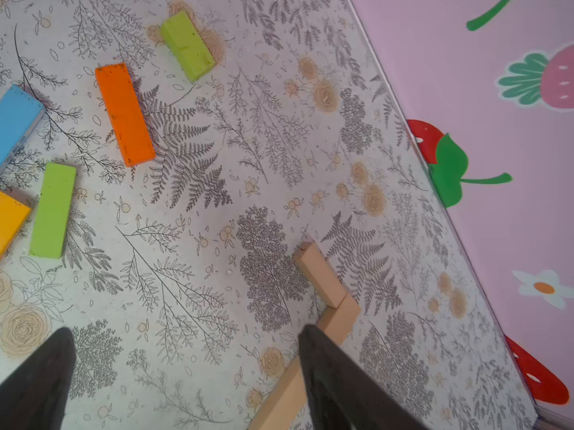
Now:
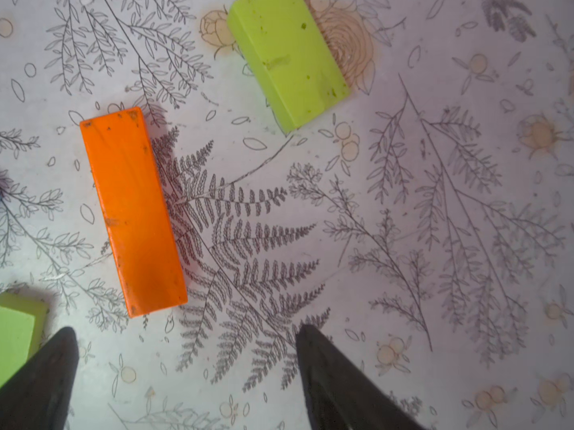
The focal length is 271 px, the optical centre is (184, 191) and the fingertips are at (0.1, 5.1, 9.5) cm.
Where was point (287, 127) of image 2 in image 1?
[192, 79]
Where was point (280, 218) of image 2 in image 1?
[194, 122]
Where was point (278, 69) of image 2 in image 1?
[185, 50]
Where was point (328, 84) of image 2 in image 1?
[206, 58]
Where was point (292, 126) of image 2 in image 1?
[194, 78]
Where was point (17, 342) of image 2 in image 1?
[66, 183]
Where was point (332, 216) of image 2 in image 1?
[217, 121]
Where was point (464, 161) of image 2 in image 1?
[266, 97]
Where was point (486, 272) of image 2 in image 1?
[283, 146]
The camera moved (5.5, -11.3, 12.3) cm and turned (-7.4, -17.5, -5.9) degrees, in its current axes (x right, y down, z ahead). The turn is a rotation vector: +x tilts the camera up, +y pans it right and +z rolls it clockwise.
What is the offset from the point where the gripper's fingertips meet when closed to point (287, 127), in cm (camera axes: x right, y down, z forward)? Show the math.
Match in image 1: (192, 79)
Lens distortion: small, but non-square pixels can throw off triangulation
Depth ~ 13.1 cm
Right of the camera ~ 5.0 cm
Down from the camera ~ -2.9 cm
Offset = (right, down, depth) - fingertips = (5.0, -2.9, 13.1) - (0.1, 5.1, 9.5) = (4.9, -8.0, 3.6) cm
Between the fingers? no
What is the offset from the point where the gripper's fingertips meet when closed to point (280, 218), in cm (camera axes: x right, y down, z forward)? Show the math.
Match in image 1: (194, 122)
Lens distortion: small, but non-square pixels can throw off triangulation
Depth ~ 14.1 cm
Right of the camera = (x - centre x) * depth / focal length = (280 - 184) * 14.1 / 271 = 5.0 cm
Down from the camera = (y - centre y) * depth / focal length = (218 - 191) * 14.1 / 271 = 1.4 cm
Offset = (right, down, depth) - fingertips = (5.0, 1.4, 14.1) - (0.1, 5.1, 9.5) = (4.9, -3.7, 4.6) cm
Between the fingers? no
